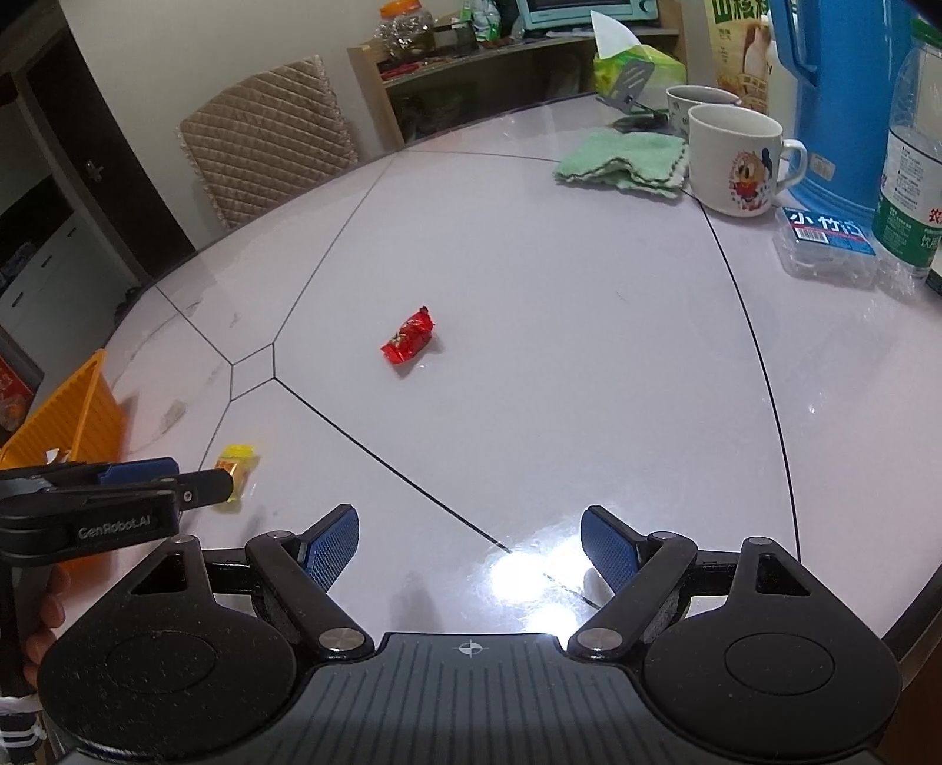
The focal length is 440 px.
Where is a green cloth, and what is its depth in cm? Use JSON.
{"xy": [610, 158], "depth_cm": 34.5}
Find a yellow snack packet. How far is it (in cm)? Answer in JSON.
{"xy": [236, 458], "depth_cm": 26.4}
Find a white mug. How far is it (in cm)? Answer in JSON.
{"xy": [737, 147], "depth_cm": 24.6}
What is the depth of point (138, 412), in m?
0.35
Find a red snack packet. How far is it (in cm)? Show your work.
Pixel: (413, 336)
Endpoints: (388, 360), (430, 318)
Span in the image = sqrt((430 - 388)^2 + (360 - 318)^2) = 59 px
Physical span ≈ 3.9 cm
Depth = focal length * physical span / span in the image = 440 * 3.9 / 59 = 29.1 cm
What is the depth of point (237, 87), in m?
0.79
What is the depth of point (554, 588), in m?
0.19
